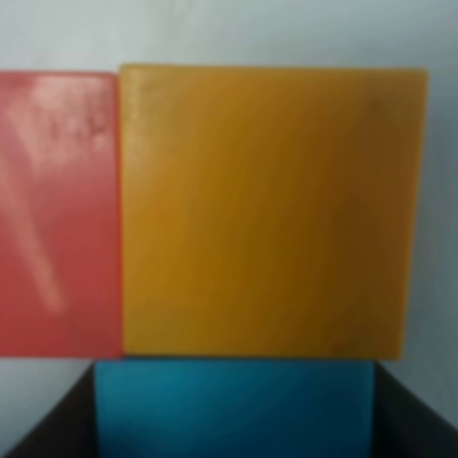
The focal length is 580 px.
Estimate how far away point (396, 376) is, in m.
0.12
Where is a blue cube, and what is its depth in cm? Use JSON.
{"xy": [232, 405], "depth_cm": 9.1}
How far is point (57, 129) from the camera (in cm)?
8.2
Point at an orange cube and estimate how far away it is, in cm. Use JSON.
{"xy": [265, 211], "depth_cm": 8.2}
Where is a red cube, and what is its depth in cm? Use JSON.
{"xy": [8, 215], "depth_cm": 8.4}
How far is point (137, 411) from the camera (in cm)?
9.2
